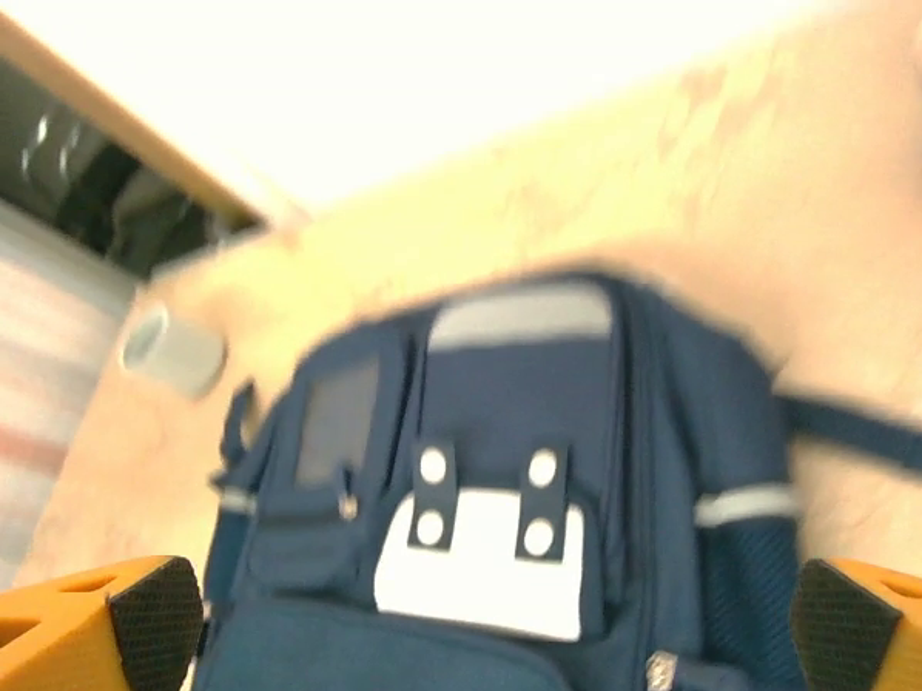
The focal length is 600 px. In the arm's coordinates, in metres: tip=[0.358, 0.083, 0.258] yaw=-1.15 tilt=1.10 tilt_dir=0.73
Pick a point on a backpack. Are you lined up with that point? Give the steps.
Backpack: at (509, 520)
Spot straight below the gripper: (759, 685)
Error right in the picture ≈ -0.095 m
Error up in the picture ≈ 0.076 m
Picture right, in the arm's axes = (cos(yaw), sin(yaw)) = (cos(-1.15), sin(-1.15)) = (0.408, -0.913)
Picture up, in the arm's axes = (-sin(yaw), cos(yaw)) = (0.913, 0.408)
Move = error right * picture right + error up * picture up = -0.095 * (0.408, -0.913) + 0.076 * (0.913, 0.408) = (0.031, 0.118) m
New position = tip + move = (0.358, 0.083) + (0.031, 0.118) = (0.389, 0.201) m
Length of the move = sqrt(0.031^2 + 0.118^2) = 0.122 m
Lined up (within 0.02 m)? 0.122 >= 0.02, so no
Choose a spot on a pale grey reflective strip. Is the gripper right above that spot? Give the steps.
Pale grey reflective strip: at (563, 309)
Spot straight below the gripper: (759, 685)
Error right in the picture ≈ -0.055 m
Error up in the picture ≈ 0.186 m
Picture right, in the arm's axes = (cos(yaw), sin(yaw)) = (cos(-1.15), sin(-1.15)) = (0.408, -0.913)
Picture up, in the arm's axes = (-sin(yaw), cos(yaw)) = (0.913, 0.408)
Move = error right * picture right + error up * picture up = -0.055 * (0.408, -0.913) + 0.186 * (0.913, 0.408) = (0.147, 0.126) m
New position = tip + move = (0.358, 0.083) + (0.147, 0.126) = (0.505, 0.209) m
Length of the move = sqrt(0.147^2 + 0.126^2) = 0.194 m
Lined up (within 0.02 m)? 0.194 >= 0.02, so no
